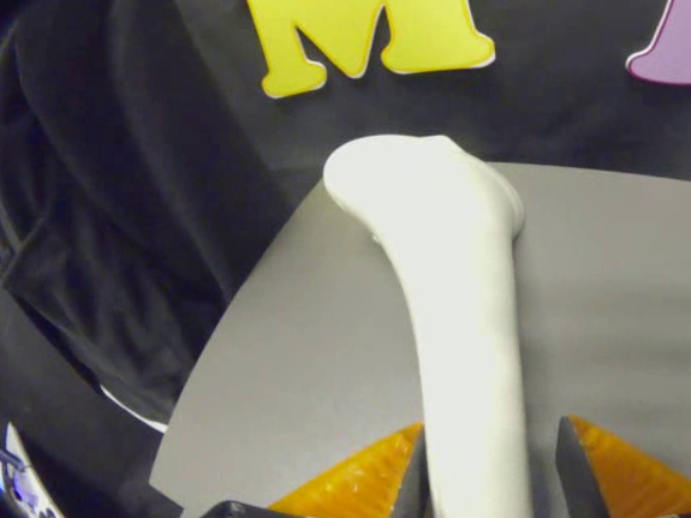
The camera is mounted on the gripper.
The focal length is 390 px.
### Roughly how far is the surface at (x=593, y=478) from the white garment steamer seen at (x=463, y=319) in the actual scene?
About 83 millimeters.

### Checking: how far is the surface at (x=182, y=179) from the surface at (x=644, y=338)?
About 276 millimeters.

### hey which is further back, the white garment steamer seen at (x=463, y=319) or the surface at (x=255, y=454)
The surface at (x=255, y=454).

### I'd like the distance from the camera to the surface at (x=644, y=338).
About 129 millimeters.

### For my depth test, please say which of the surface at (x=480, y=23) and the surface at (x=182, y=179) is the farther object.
The surface at (x=480, y=23).

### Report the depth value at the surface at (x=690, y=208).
About 171 millimeters.

